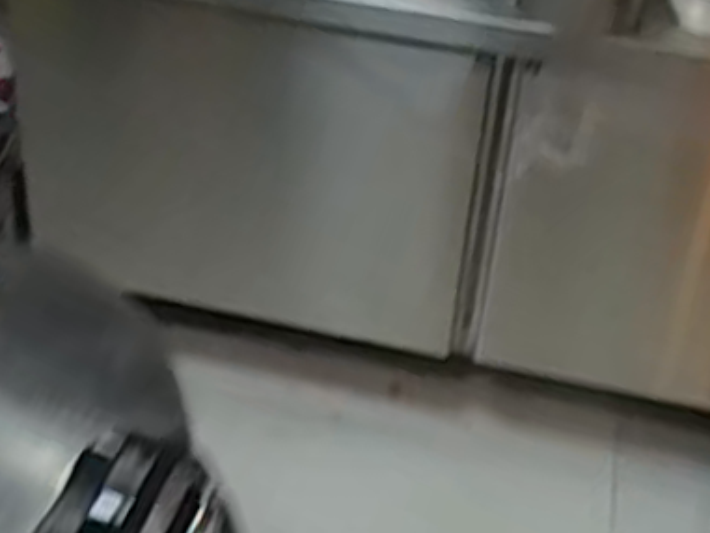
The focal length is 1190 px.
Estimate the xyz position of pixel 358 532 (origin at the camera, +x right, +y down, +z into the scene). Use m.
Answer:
(0.005, 0.401, 1.859)

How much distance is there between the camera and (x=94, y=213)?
2.061m

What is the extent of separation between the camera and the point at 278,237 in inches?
83.45

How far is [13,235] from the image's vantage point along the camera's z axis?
6.557 ft

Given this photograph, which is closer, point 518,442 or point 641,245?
point 518,442

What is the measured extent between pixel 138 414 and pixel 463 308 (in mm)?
1096

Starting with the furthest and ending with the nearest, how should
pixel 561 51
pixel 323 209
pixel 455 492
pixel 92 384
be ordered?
pixel 323 209 → pixel 455 492 → pixel 561 51 → pixel 92 384

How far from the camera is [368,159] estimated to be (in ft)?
6.793

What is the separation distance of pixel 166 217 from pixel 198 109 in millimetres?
201

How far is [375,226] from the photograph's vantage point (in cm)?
202.9

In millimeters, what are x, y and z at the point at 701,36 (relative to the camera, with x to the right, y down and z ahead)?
(444, -295, 1505)

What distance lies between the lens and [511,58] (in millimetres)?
1551

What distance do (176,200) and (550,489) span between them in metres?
0.809

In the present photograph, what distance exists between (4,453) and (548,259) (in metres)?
1.852

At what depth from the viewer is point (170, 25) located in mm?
2023

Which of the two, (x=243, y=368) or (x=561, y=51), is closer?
(x=561, y=51)

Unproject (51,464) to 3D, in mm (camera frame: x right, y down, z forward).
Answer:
(-186, 121, 740)

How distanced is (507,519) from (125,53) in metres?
0.984

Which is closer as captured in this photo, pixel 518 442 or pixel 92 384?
pixel 92 384

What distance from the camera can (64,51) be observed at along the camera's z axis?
76.90 inches

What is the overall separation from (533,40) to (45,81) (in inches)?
33.82

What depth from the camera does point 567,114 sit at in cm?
158.0

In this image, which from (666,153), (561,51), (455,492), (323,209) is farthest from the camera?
(666,153)
